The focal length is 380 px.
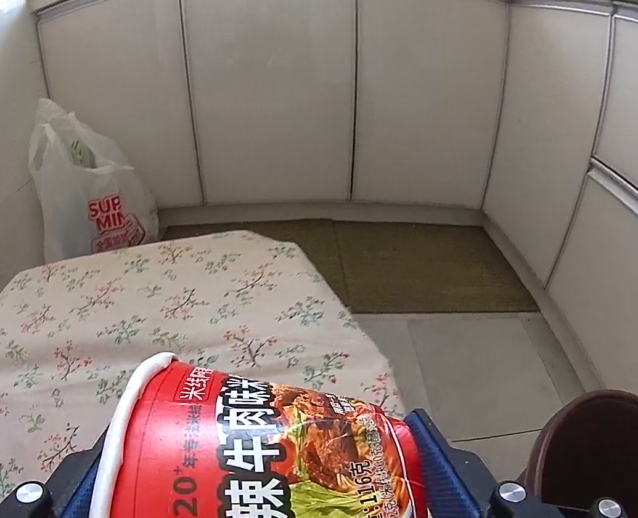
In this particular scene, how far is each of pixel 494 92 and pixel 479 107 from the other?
65mm

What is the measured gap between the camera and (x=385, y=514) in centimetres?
7.8

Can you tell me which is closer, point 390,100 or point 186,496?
point 186,496

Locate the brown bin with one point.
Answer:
(637,493)

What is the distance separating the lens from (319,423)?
95 mm

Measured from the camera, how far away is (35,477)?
0.217 m

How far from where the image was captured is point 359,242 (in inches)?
40.43

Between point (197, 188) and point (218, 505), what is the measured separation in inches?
39.43

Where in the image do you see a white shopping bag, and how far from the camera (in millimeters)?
[89,197], 749 millimeters

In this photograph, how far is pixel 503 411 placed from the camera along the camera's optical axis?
59.7 centimetres

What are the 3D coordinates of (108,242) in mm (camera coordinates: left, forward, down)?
(496, 808, -52)

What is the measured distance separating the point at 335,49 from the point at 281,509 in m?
0.930

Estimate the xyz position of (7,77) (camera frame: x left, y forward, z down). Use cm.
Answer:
(69.0, 58.8, -46.7)

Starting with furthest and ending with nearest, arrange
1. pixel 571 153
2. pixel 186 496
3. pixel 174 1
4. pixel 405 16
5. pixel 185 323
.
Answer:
pixel 405 16 > pixel 174 1 > pixel 571 153 > pixel 185 323 > pixel 186 496

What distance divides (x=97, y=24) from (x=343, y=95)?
0.643 m

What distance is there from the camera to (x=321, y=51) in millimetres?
813

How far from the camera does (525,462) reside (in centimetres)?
51.1

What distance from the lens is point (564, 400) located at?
24.14 inches

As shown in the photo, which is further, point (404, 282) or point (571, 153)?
point (404, 282)
